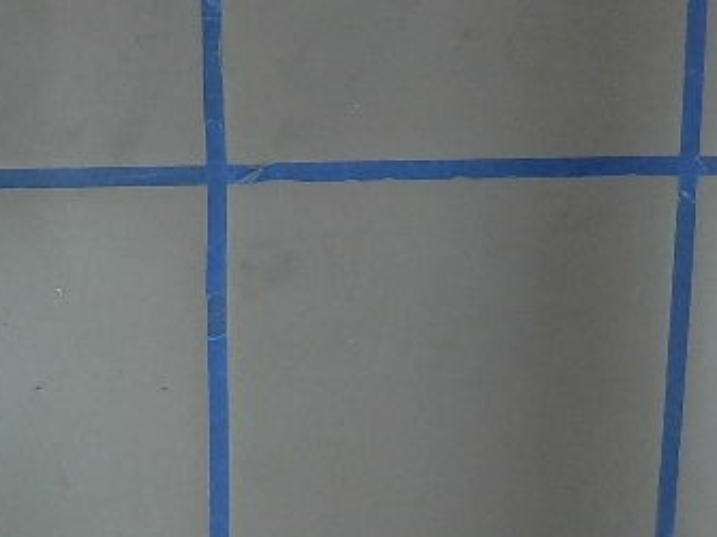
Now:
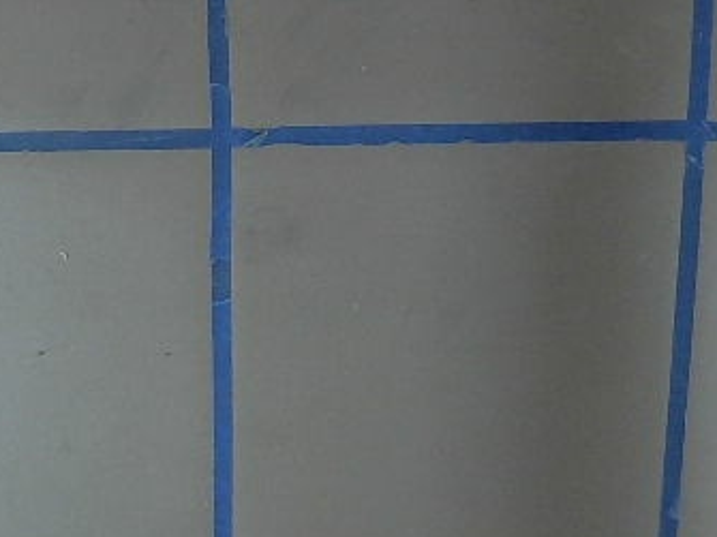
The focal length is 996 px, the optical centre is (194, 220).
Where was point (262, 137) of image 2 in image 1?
[256, 174]
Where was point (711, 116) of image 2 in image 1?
[704, 152]
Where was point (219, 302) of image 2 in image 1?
[215, 337]
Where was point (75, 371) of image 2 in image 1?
[72, 405]
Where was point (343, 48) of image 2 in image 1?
[337, 85]
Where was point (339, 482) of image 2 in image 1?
[335, 515]
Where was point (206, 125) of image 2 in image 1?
[201, 161]
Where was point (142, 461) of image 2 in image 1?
[139, 494]
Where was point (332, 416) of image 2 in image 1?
[328, 449]
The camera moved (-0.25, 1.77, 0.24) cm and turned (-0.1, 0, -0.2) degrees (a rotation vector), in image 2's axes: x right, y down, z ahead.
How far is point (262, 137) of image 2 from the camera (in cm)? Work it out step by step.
Same point in image 1: (256, 174)
Lens distortion: small
Without the rotation = (256, 174) rotated by (0.1, 0, 0.2) degrees = (256, 172)
Parallax in y = 172 − 137 = 35 px
Pixels from centre = 172 − 220 = -48 px
Depth = (focal length × move down − pixels from centre × move ahead) ÷ parallax = (996 × 1.77 − (-48) × 0.24) ÷ 35 = (1762.92 − (-11.52)) ÷ 35 = 1774.44 ÷ 35 = 50.7 cm
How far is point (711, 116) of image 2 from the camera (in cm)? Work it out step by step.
Same point in image 1: (704, 152)
Lens distortion: small
Without the rotation = (704, 152) rotated by (0.1, 0, 0.2) degrees = (704, 152)
Parallax in y = 152 − 116 = 36 px
Pixels from centre = 152 − 220 = -68 px
Depth = (focal length × move down − pixels from centre × move ahead) ÷ parallax = (996 × 1.77 − (-68) × 0.24) ÷ 36 = (1762.92 − (-16.32)) ÷ 36 = 1779.24 ÷ 36 = 49.4 cm
